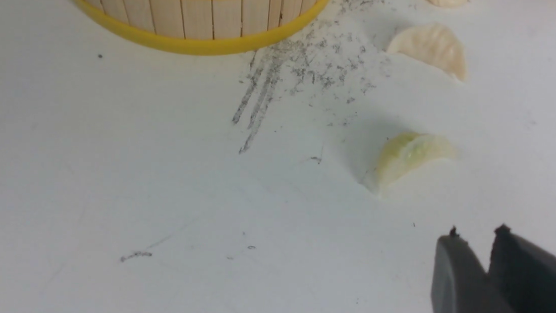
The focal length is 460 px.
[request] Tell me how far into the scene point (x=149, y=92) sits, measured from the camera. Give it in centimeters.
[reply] 31.1cm.
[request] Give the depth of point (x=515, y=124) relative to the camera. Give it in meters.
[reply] 0.319m.
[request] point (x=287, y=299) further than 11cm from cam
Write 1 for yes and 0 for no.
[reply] 1
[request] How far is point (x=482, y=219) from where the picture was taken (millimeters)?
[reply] 285mm.
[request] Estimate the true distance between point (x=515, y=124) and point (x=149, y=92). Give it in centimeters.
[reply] 25.5cm.
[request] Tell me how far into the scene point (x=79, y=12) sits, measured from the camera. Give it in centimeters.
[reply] 33.8cm.
